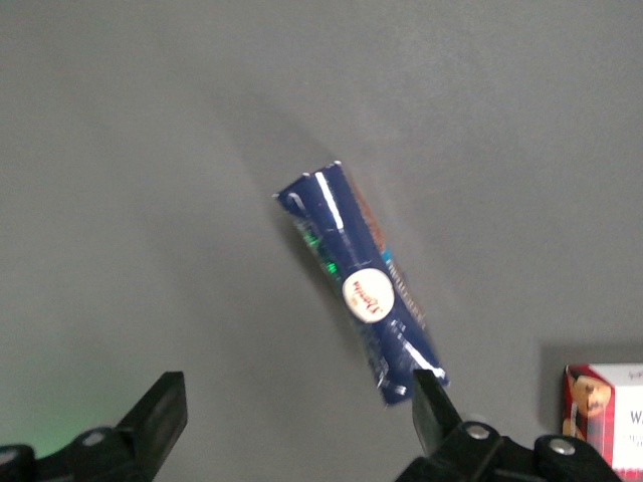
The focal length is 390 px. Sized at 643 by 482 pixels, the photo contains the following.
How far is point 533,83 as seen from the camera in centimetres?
31.4

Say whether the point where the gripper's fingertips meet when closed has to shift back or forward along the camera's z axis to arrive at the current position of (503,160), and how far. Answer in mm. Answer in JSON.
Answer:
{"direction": "forward", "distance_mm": 157}

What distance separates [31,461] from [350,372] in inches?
11.08

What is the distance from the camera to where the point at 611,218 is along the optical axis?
330mm

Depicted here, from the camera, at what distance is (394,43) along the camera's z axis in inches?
12.03

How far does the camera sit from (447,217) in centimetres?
32.4

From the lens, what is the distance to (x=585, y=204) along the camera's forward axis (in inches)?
12.92

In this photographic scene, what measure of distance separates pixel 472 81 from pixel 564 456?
293 millimetres

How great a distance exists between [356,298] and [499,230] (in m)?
0.174

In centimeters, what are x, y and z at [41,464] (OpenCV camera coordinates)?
(-7.4, 5.7, 10.1)

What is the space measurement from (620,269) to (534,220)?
88 millimetres

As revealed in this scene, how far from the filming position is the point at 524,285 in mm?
334

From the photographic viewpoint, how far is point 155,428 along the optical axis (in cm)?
12.3

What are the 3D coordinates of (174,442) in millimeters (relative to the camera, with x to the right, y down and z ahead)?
(-54, 70, 139)

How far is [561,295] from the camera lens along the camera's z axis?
0.335 metres

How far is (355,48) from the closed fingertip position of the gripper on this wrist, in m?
0.253

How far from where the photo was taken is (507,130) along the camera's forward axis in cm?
31.8

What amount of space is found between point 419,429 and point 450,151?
0.241m

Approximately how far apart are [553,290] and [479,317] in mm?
67

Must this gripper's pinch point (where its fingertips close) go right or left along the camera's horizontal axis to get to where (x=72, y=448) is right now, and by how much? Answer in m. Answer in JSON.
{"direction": "left", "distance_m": 0.053}

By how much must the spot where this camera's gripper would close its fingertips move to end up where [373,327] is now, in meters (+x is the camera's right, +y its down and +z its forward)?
(0.040, -0.006, 0.058)

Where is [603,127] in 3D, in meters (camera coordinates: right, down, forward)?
(0.231, -0.099, 0.320)
